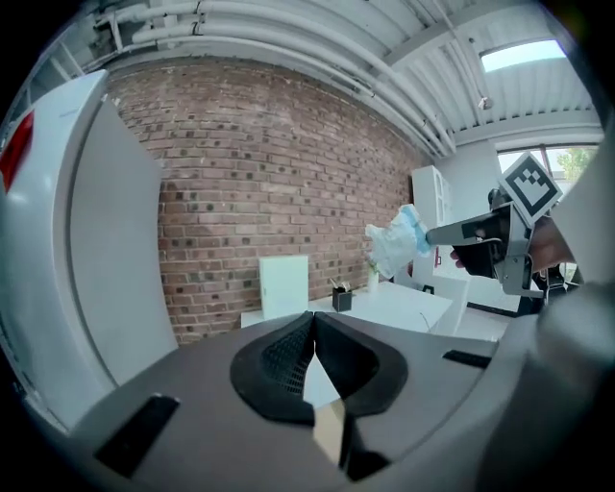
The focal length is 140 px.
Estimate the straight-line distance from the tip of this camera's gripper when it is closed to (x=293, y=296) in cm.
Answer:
66.3

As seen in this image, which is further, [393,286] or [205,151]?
[393,286]

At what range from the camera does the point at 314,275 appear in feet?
3.049

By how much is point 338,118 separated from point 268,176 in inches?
31.53

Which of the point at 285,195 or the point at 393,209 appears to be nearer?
the point at 285,195

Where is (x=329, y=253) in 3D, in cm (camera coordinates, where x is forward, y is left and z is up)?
(97.2, -13.0, -6.3)

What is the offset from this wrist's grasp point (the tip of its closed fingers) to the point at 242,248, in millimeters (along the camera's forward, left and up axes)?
(610, 360, 30)

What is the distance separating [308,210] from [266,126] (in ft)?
1.923

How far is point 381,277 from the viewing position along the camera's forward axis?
1.246 meters

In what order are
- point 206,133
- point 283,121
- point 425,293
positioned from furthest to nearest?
point 425,293, point 283,121, point 206,133

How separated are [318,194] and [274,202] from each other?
0.295m

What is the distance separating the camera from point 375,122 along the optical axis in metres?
1.146

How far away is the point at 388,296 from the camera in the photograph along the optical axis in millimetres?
925

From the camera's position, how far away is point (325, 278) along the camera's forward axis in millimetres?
970

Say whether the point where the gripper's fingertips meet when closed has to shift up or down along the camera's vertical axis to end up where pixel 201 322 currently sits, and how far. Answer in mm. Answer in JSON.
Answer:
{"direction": "down", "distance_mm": 372}

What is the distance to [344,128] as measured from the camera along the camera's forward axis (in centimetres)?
97.1

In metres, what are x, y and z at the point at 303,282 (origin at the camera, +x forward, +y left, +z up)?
(0.749, 0.035, -0.206)

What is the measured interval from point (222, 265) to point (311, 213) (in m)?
0.591

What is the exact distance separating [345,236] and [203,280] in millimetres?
922

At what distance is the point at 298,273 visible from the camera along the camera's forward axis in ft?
2.409

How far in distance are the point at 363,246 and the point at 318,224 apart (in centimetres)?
45.2

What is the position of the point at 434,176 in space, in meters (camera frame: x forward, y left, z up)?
(1.153, -1.298, 0.704)

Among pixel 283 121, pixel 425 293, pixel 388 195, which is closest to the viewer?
pixel 283 121

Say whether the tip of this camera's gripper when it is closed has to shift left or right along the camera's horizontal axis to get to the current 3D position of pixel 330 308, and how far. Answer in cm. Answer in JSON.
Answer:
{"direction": "right", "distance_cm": 11.0}

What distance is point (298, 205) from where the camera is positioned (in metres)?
0.848

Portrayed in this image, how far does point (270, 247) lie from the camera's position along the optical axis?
2.588ft

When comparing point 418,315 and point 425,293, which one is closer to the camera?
point 418,315
